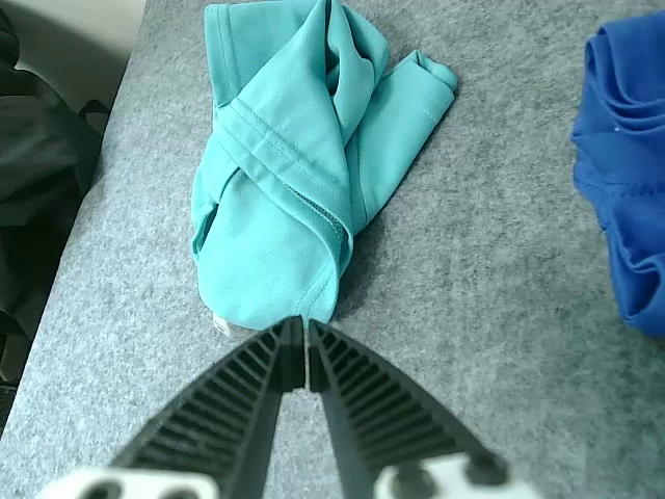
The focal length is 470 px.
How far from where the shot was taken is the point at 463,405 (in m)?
0.198

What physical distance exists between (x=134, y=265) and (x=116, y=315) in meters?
0.040

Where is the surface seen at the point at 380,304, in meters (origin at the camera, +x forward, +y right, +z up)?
(0.236, 0.025, -0.027)

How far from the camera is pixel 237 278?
25.2 centimetres

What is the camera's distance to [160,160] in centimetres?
40.4

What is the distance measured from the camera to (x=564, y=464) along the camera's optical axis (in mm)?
171

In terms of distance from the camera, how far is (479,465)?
0.252ft

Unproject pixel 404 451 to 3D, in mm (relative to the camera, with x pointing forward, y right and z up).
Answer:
(82, 13, -35)

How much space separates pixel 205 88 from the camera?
404mm

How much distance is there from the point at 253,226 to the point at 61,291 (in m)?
0.259

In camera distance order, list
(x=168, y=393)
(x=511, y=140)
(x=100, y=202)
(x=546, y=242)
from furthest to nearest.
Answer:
(x=100, y=202) → (x=168, y=393) → (x=511, y=140) → (x=546, y=242)

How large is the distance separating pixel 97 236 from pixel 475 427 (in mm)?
358

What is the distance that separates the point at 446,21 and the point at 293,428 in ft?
0.804

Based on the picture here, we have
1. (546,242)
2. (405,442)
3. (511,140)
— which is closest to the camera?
(405,442)

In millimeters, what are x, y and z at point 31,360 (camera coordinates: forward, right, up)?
(403, -256, -94)

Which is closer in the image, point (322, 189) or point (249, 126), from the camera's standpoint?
point (322, 189)

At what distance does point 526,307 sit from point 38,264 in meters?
0.465

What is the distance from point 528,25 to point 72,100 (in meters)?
0.669

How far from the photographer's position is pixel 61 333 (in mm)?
393

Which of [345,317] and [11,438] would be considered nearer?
[345,317]

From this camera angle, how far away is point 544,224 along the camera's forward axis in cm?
20.6

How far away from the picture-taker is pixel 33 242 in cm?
45.6

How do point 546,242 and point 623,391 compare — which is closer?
point 623,391
